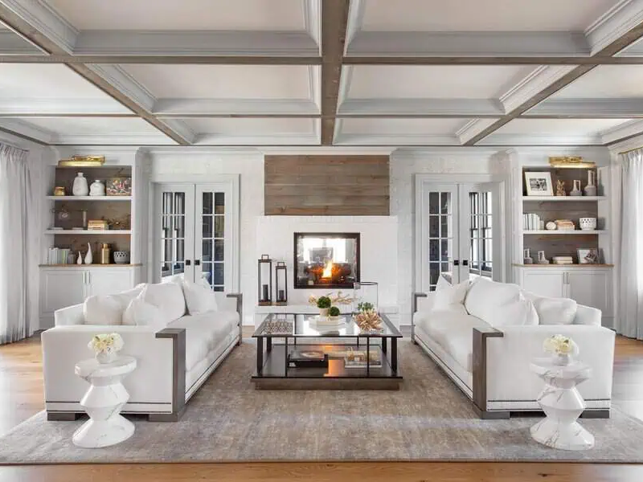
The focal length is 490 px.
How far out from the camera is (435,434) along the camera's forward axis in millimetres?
3100

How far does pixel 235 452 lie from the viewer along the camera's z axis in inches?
112

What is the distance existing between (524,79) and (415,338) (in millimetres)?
3089

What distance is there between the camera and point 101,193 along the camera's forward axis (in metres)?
6.98

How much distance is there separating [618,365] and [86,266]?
261 inches

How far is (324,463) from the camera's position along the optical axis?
272cm

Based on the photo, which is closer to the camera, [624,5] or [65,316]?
[624,5]

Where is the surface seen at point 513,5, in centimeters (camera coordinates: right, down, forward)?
(113, -139, 286)

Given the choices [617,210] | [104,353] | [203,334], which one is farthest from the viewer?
[617,210]

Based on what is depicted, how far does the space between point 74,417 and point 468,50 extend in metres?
3.68

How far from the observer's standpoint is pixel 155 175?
285 inches

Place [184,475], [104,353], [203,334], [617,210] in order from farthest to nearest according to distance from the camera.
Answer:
1. [617,210]
2. [203,334]
3. [104,353]
4. [184,475]

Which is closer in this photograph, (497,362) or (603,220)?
(497,362)

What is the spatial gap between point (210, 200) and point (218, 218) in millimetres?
289

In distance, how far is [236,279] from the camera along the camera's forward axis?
727 centimetres

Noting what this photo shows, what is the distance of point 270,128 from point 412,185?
240cm

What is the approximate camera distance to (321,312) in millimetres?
4646

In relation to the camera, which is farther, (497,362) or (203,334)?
(203,334)

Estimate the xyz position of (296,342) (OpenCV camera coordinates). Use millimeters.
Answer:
(-271, 1132, 5438)

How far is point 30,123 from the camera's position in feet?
19.7

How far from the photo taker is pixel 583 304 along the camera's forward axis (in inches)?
266

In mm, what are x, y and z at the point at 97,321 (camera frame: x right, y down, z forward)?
(-1649, 596, 3638)

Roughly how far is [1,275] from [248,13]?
4845 mm
